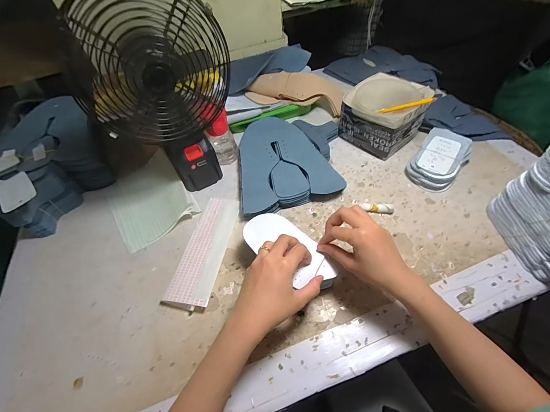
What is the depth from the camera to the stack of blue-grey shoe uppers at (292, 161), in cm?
55.1
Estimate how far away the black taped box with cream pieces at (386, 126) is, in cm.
55.3
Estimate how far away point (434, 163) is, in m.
0.495
